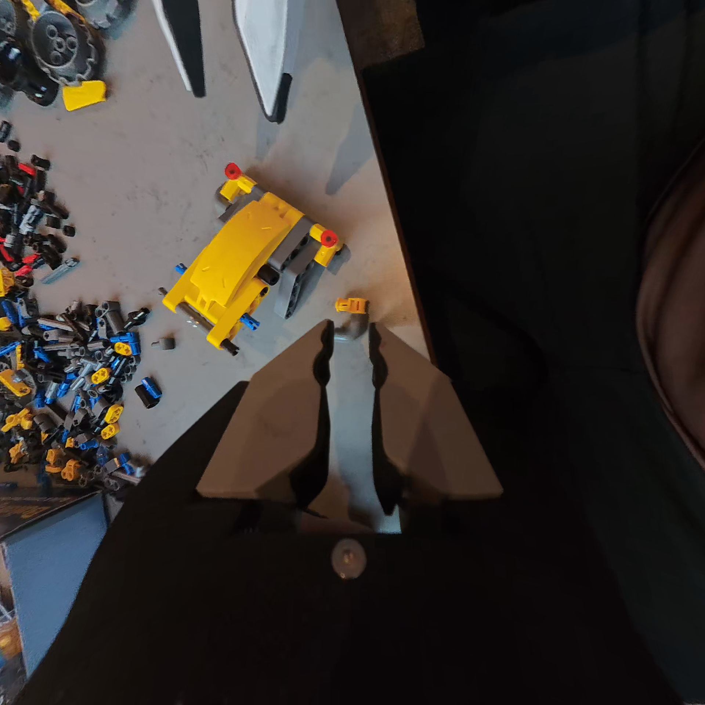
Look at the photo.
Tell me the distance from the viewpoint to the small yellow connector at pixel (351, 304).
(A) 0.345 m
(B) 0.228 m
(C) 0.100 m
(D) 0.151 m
(D) 0.151 m
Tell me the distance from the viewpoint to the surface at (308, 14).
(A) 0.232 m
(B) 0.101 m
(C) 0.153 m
(C) 0.153 m
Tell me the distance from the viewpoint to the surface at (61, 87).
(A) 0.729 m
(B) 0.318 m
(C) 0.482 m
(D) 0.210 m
(D) 0.210 m
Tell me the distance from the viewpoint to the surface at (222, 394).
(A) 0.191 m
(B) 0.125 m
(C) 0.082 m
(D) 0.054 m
(A) 0.191 m
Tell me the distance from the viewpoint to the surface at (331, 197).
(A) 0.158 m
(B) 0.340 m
(A) 0.158 m
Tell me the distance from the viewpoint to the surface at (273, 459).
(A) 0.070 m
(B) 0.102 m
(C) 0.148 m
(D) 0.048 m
(A) 0.070 m
